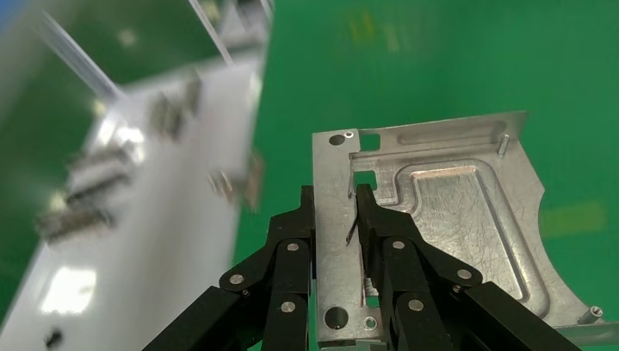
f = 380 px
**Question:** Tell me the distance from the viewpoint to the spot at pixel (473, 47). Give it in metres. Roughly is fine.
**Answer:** about 0.43 metres

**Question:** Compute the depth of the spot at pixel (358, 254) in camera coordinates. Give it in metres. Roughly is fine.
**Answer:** about 0.15 metres

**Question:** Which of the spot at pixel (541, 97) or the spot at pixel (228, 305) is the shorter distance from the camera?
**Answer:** the spot at pixel (228, 305)

